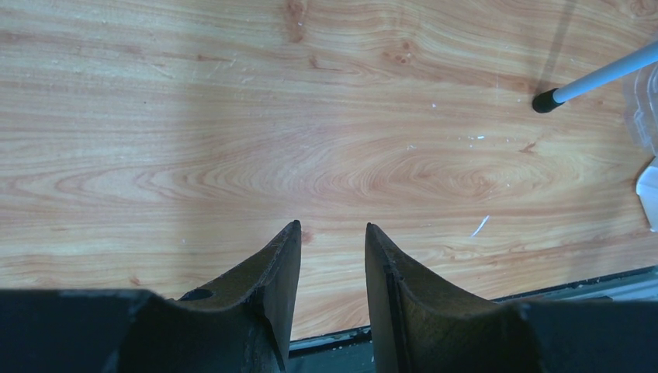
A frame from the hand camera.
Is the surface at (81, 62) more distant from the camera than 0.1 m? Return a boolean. True
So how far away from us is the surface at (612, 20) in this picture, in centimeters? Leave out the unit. 34.2
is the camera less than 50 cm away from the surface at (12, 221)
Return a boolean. True
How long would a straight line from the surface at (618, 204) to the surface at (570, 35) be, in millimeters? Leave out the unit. 290
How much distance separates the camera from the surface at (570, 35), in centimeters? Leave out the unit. 32.7
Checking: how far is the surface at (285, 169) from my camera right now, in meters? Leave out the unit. 0.262
